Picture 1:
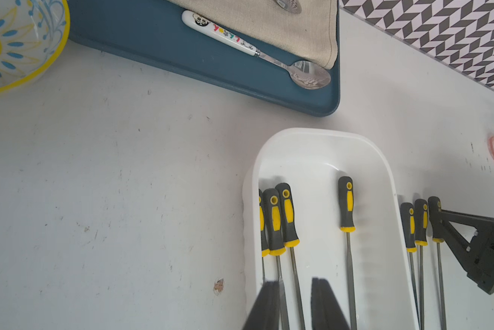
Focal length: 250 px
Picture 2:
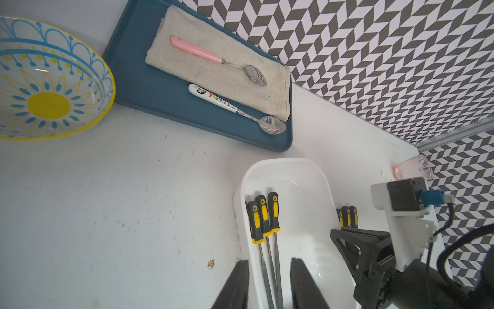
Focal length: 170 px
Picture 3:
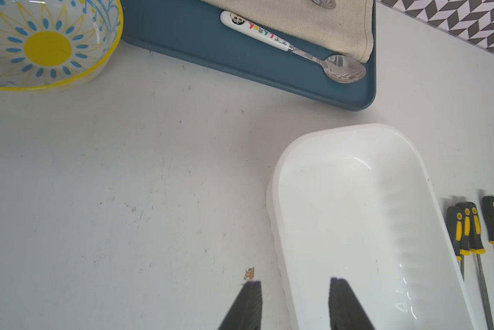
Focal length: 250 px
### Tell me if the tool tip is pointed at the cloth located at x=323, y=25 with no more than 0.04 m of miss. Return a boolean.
False

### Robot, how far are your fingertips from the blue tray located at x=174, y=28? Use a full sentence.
Measured at the fingertips, my distance to the blue tray located at x=174, y=28 is 0.278 m.

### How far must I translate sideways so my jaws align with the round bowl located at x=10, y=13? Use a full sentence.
The arm's lateral step to align the jaws with the round bowl located at x=10, y=13 is 0.241 m to the left.

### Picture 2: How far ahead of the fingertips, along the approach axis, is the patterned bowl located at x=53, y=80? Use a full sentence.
The fingertips would draw level with the patterned bowl located at x=53, y=80 after a forward move of 0.177 m.

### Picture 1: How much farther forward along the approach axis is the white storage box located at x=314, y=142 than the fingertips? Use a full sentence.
Moving straight along its axis, the tool tip reaches the level of the white storage box located at x=314, y=142 after 0.198 m.

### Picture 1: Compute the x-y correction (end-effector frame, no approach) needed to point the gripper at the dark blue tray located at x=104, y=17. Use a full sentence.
The horizontal and vertical correction to target the dark blue tray located at x=104, y=17 is 0.175 m to the left and 0.075 m up.

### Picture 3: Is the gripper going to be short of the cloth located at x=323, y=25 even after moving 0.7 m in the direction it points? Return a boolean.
False

